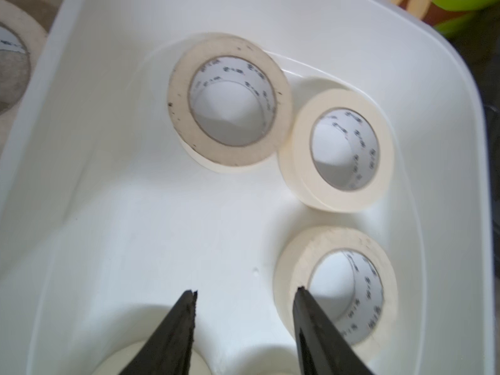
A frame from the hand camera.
Q: How far in front of the end effector tip, along its axis, is the top cream-beige masking tape roll at (229,91)?
A) 0.18 meters
B) 0.38 meters
A: A
Q: How far off is the white smooth plastic tub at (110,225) from whoever took this picture?
A) 0.18 meters
B) 0.10 meters
A: A
Q: Distance of the art tape roll at (339,178) from the gripper fingertips?
A) 0.19 meters
B) 0.39 meters
C) 0.27 meters
A: A
Q: How far does the top cream-beige masking tape roll at (229,91) sit to either side of the jaws?
A) 0.02 meters to the right
B) 0.02 meters to the left
A: B
Q: How far left or right should I steer the arm to line up with the white smooth plastic tub?
A) 0.12 meters to the right
B) 0.12 meters to the left
A: B
